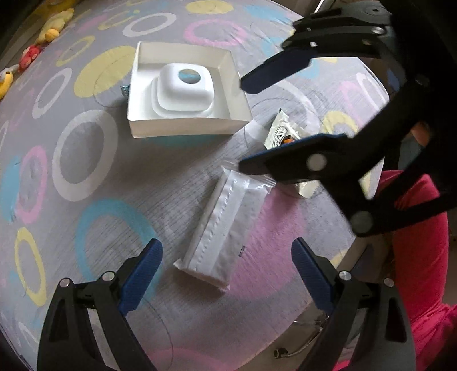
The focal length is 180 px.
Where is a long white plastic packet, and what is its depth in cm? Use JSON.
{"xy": [218, 242], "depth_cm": 12.3}
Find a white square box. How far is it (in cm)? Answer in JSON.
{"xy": [230, 114], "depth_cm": 16.4}
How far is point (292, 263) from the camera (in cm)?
14.4
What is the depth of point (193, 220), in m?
0.14
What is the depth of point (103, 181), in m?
0.14
